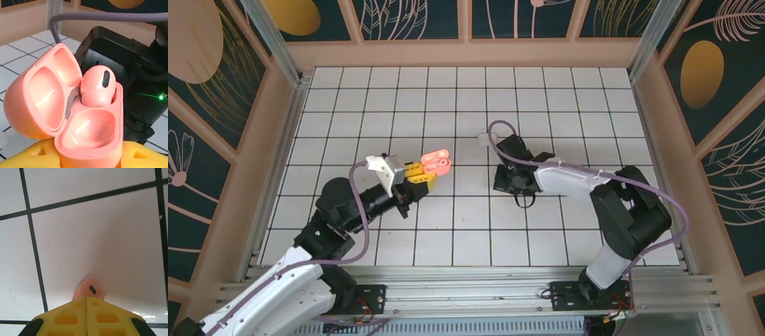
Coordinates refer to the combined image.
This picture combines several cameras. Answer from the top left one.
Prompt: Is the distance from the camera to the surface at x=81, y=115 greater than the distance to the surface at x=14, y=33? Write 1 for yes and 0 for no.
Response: 0

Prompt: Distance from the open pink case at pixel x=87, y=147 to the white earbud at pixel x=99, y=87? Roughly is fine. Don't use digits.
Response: Three centimetres.

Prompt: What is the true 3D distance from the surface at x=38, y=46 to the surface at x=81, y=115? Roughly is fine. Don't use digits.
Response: Seventy-four centimetres.

